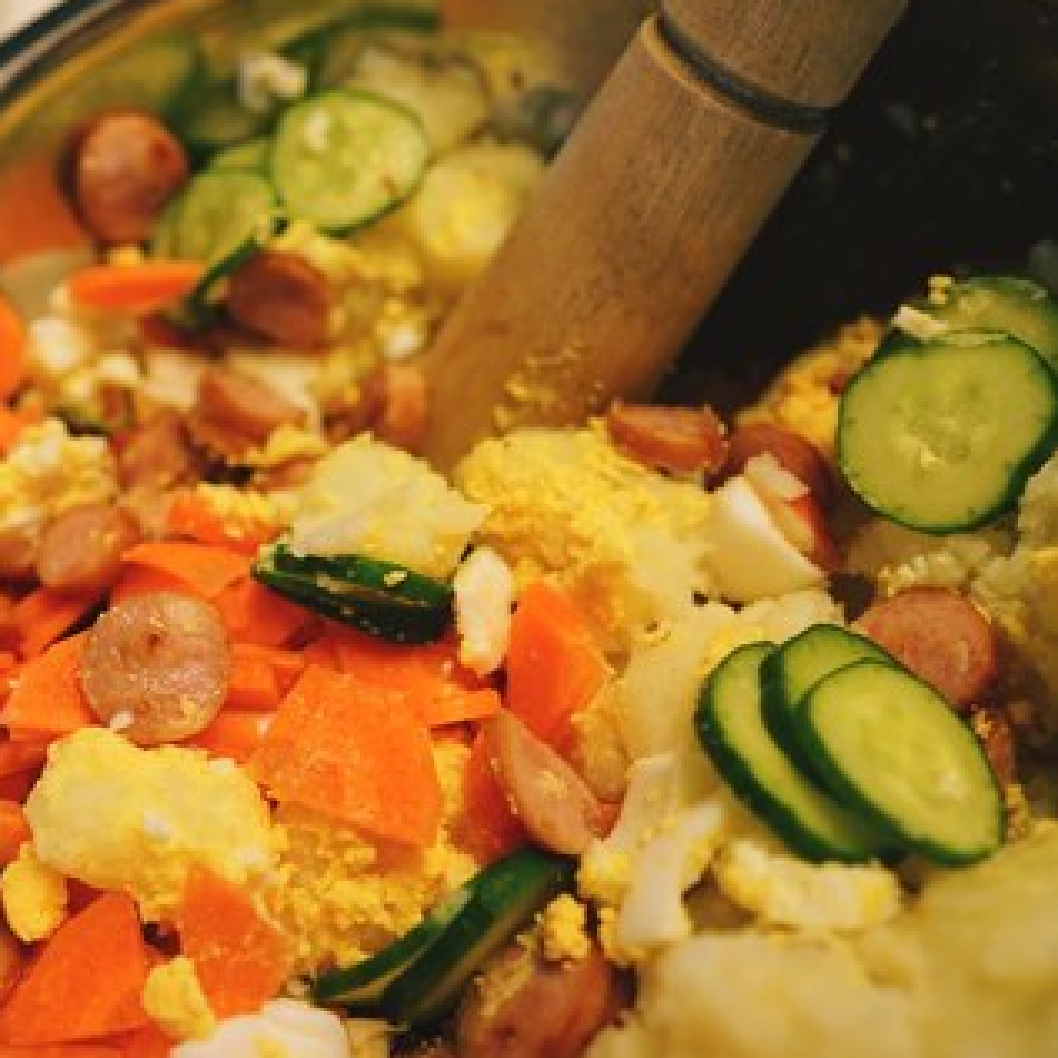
Query: What's the end-to-end length of the sliced cucumber at 448,942?
a) 6 mm
b) 29 mm
c) 13 mm
Result: b)
Query: How far does the camera sit from the sliced cucumber at 448,942?
a) 292 mm
b) 487 mm
c) 811 mm
d) 175 mm
Result: a)
